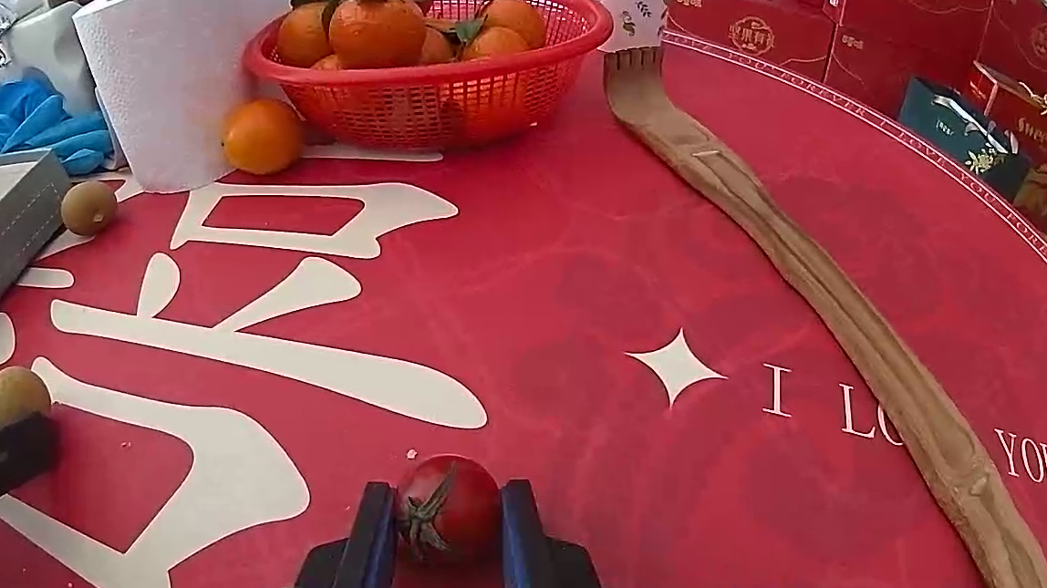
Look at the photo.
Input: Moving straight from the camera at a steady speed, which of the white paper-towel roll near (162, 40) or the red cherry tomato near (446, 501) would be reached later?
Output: The white paper-towel roll.
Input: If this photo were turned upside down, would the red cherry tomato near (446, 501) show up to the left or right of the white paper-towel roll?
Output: Left.
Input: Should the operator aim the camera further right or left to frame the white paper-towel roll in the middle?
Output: Left.
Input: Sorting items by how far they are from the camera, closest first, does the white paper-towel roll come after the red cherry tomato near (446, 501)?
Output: Yes.
